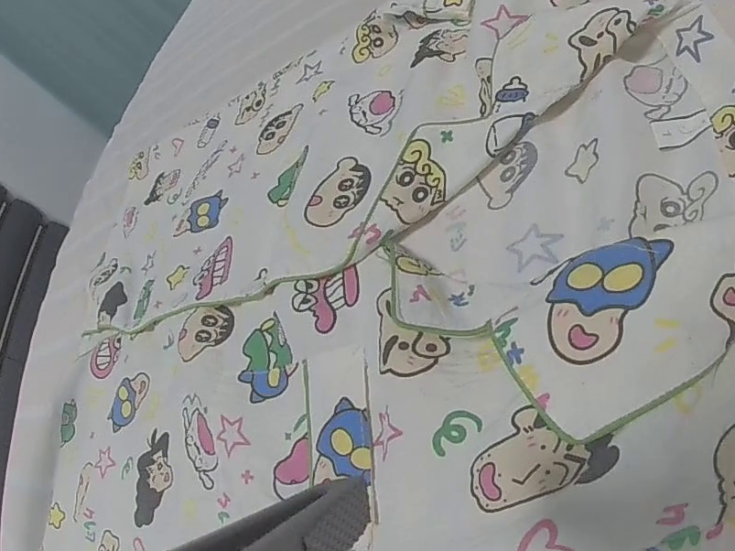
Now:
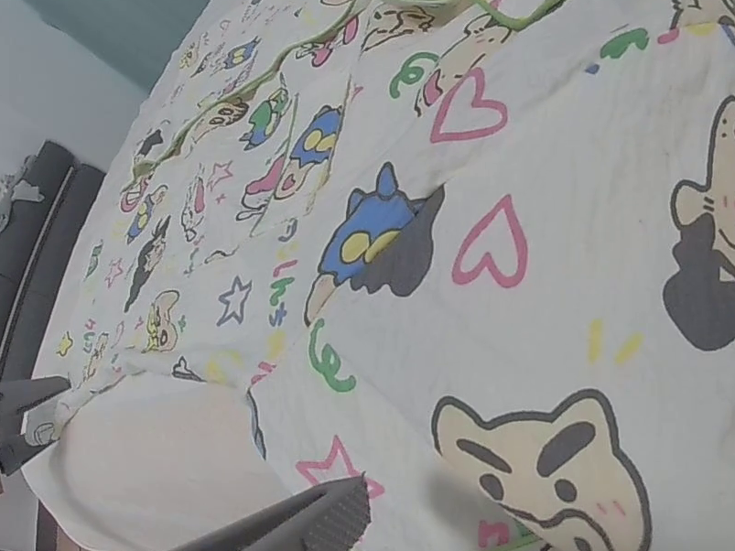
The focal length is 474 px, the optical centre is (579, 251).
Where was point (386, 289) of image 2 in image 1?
out of view
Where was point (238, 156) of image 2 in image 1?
[246, 411]
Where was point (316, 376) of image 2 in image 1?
out of view
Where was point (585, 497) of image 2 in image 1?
out of view
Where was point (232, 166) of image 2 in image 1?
[243, 426]
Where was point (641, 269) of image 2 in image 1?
out of view
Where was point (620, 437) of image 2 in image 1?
out of view
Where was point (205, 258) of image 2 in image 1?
hidden
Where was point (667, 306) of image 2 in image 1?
out of view
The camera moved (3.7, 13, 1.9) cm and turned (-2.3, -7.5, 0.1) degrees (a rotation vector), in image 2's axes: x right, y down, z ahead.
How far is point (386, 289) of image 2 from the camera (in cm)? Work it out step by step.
In image 1: out of view, so can't triangulate
Depth by eye ≈ 11.8 cm
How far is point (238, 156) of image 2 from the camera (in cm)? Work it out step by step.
In image 1: (246, 411)
Lens distortion: too large to triangulate
Depth by eye ≈ 22.6 cm
